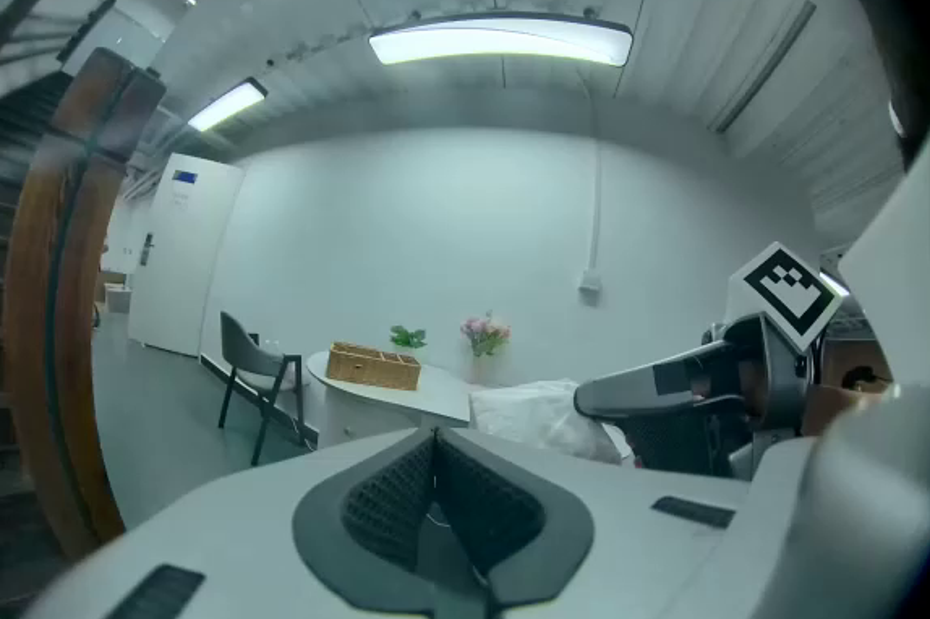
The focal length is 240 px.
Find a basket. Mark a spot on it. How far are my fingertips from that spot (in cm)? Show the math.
Where the fingertips would meet: pixel (450, 423), depth ≈ 11.0 cm
Basket: pixel (371, 367), depth ≈ 78.8 cm
Forward = object depth - fingertip depth = 78.8 - 11.0 = 67.8 cm
Right of the fingertips ≈ -21.2 cm
Down from the fingertips ≈ 13.4 cm
Distance = sqrt(forward^2 + right^2 + down^2) = sqrt(67.8^2 + (-21.2)^2 + 13.4^2) = 72.3 cm
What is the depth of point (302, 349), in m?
1.576
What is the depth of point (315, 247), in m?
1.619
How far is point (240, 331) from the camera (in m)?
1.052
